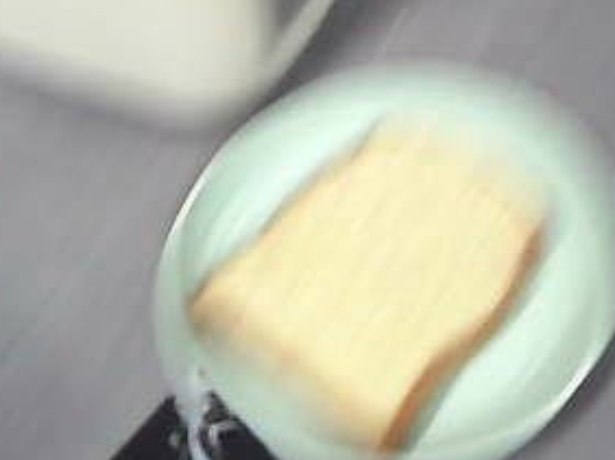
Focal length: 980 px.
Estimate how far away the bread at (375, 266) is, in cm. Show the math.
True span: about 10.8 cm
Opposite edges: (292, 197), (472, 348)
Span in the image = sqrt((472 - 292)^2 + (348 - 197)^2) = 235 px
Distance = focal length * true span / span in the image = 980 * 10.8 / 235 = 45.0 cm
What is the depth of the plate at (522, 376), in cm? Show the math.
True span: about 19.5 cm
Opposite edges: (225, 145), (571, 396)
Span in the image = sqrt((571 - 225)^2 + (396 - 145)^2) = 427 px
Distance = focal length * true span / span in the image = 980 * 19.5 / 427 = 44.8 cm
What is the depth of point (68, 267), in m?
0.50
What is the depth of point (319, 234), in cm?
45.4
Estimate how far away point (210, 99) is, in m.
0.50
